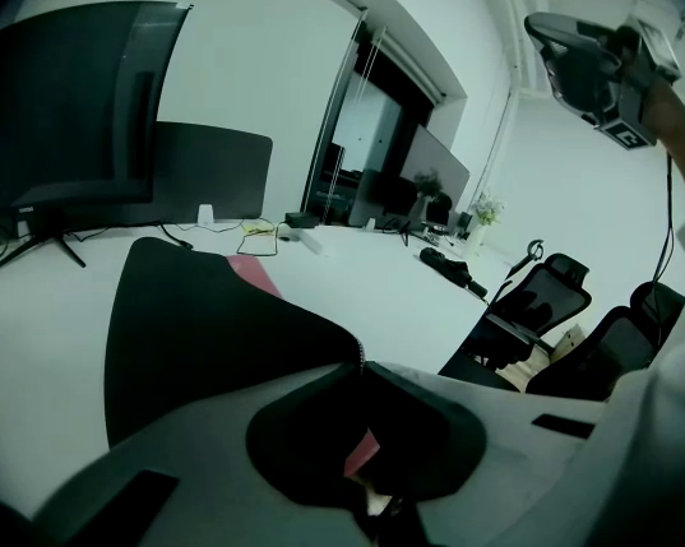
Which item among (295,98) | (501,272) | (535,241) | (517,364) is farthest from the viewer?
(517,364)

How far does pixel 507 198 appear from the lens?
71.26 inches

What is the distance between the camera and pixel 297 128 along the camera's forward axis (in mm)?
656

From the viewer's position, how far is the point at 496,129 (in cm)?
147.3

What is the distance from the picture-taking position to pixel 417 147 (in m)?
0.622

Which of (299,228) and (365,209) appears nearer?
(299,228)

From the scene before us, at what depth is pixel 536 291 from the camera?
96.9cm

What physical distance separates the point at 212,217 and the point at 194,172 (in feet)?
0.421

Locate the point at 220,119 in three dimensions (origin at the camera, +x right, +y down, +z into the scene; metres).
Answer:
(-0.417, -0.509, 0.482)

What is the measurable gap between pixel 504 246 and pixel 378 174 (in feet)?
7.241

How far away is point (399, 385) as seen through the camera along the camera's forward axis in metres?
0.073

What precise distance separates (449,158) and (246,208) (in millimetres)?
896

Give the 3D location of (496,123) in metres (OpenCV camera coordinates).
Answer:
(1.656, -1.658, 1.395)

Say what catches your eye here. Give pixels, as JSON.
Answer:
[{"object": "black sheet", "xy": [206, 329]}]

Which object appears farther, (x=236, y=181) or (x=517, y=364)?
(x=517, y=364)

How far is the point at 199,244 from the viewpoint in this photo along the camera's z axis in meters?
0.387

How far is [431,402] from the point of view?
0.187 ft

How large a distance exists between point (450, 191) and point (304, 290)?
3.286 ft
